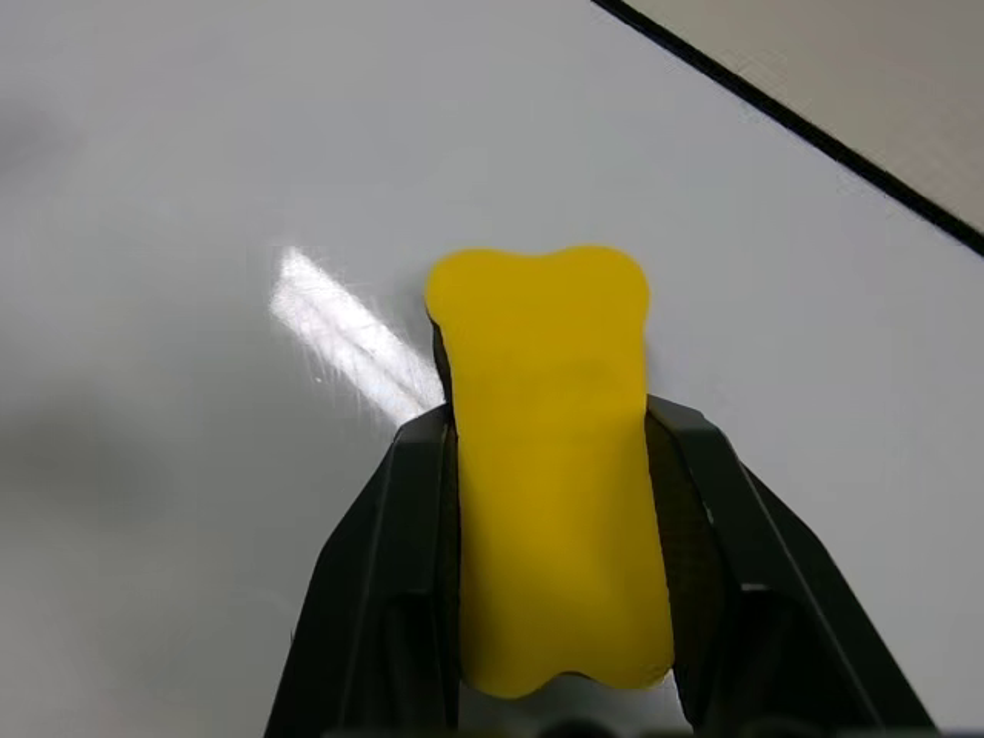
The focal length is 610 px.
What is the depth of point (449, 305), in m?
0.096
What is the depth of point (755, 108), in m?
0.144
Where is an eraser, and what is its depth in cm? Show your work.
Location: (546, 508)
Edge pixels: (533, 256), (565, 673)
Size in the image = √((565 − 533)² + (673 − 256)²) = 418 px
Physical size ≈ 6.1 cm
Depth = focal length × physical size / size in the image = 610 × 6.1 / 418 = 8.9 cm
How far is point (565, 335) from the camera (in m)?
0.094
